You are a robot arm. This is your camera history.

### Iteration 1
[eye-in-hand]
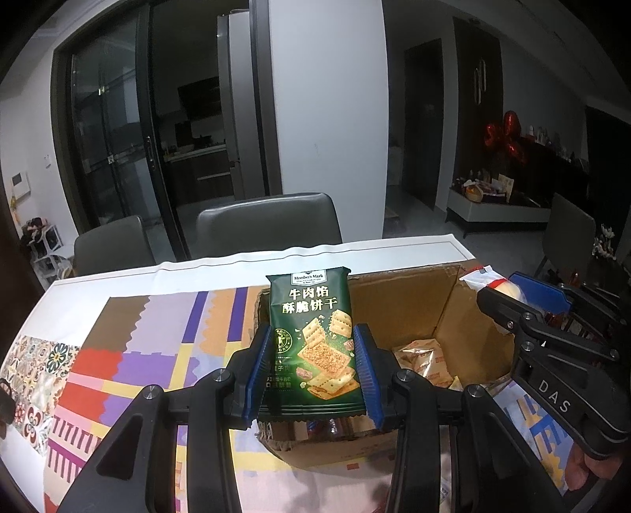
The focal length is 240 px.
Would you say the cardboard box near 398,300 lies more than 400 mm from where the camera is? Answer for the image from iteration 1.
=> No
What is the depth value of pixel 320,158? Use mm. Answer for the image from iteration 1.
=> 1187 mm

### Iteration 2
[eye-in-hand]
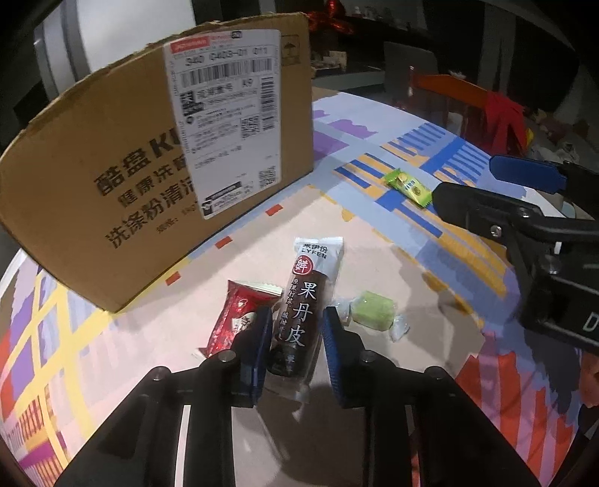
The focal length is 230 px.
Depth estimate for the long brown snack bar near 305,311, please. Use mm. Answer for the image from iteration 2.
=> 112 mm
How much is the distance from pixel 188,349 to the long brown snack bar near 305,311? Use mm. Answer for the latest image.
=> 84 mm
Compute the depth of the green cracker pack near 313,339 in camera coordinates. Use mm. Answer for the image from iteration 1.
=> 117 mm
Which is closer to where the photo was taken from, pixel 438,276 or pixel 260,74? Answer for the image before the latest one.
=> Pixel 438,276
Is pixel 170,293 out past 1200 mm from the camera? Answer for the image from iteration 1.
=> No
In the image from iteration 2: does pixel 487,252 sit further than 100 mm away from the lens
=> Yes
